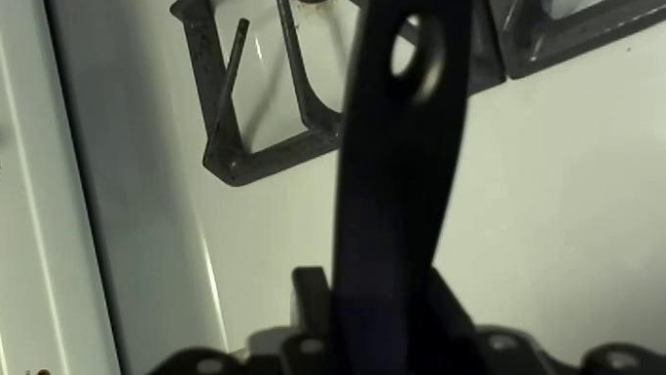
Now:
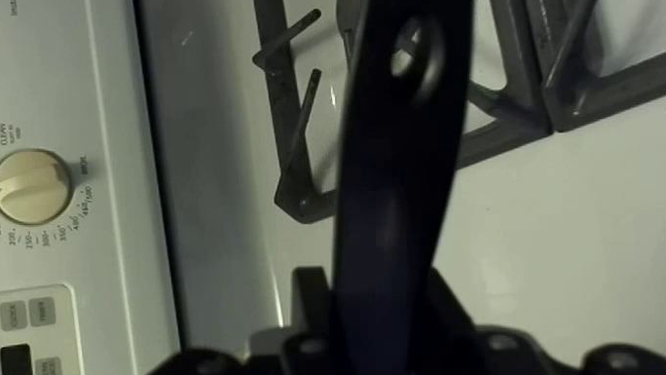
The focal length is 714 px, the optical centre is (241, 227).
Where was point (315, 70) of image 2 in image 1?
[243, 20]
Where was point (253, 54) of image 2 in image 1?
[170, 3]
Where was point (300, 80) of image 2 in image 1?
[223, 31]
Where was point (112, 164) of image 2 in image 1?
[21, 129]
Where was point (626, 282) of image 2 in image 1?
[585, 234]
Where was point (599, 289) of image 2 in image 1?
[556, 243]
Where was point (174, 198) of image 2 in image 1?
[92, 164]
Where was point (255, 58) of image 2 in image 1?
[172, 9]
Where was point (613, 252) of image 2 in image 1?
[571, 204]
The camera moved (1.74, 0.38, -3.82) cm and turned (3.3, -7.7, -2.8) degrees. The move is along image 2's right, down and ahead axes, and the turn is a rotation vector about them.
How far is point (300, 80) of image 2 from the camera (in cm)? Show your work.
Match in image 1: (223, 31)
Lens distortion: small
Corrected for the turn = (223, 31) rotated by (-3.3, 7.7, 2.8) degrees = (327, 75)
Parallax in x = 327 - 300 = 27 px
Pixels from centre = 327 - 241 = 86 px
Depth = (focal length * move right - pixels from centre * move ahead) / parallax = (714 * 1.74 - 86 * (-3.82)) / 27 = (1242.36 - (-328.52)) / 27 = 1570.88 / 27 = 58.2 cm
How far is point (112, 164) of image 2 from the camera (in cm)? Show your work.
Match in image 1: (21, 129)
Lens distortion: small
Corrected for the turn = (21, 129) rotated by (-3.3, 7.7, 2.8) degrees = (127, 165)
Parallax in x = 127 - 112 = 15 px
Pixels from centre = 127 - 241 = -114 px
Depth = (focal length * move right - pixels from centre * move ahead) / parallax = (714 * 1.74 - (-114) * (-3.82)) / 15 = (1242.36 - 435.48) / 15 = 806.88 / 15 = 53.8 cm
